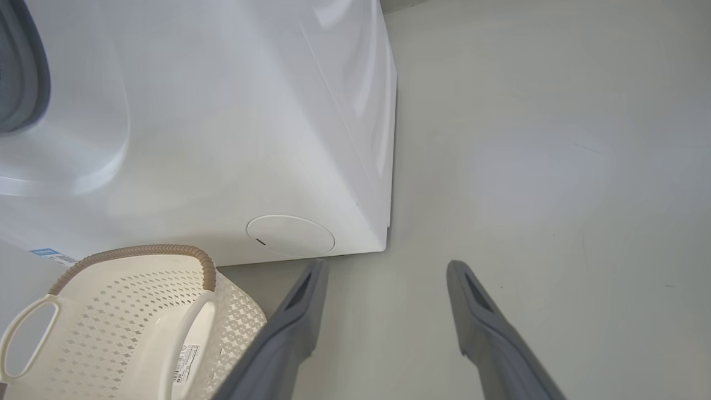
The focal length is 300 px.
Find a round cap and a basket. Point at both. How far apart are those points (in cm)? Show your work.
Round cap: at (290, 235), depth ≈ 37.5 cm
Basket: at (108, 331), depth ≈ 42.8 cm
Offset across the image ≈ 32.5 cm
Depth offset = 42.8 − 37.5 = 5.3 cm
Straight-line distance = √(offset across the image² + depth offset²) = √(32.5² + 5.3²) = 32.9 cm
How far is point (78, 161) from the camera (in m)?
0.291
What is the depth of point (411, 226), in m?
0.431
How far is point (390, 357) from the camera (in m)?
0.347
